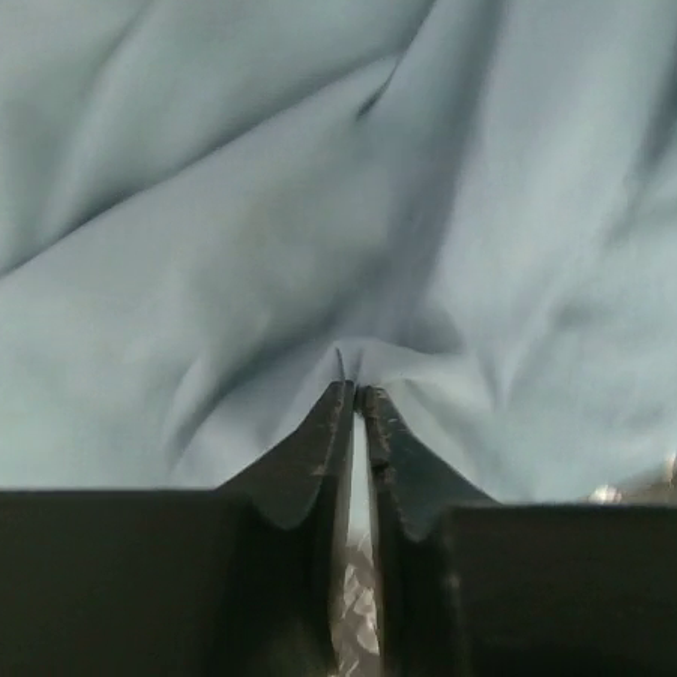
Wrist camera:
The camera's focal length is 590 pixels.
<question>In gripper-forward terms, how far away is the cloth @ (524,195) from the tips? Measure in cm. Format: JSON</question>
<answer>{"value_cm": 7.2}</answer>
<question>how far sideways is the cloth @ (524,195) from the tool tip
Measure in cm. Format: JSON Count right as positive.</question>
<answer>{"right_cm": 5.3}</answer>
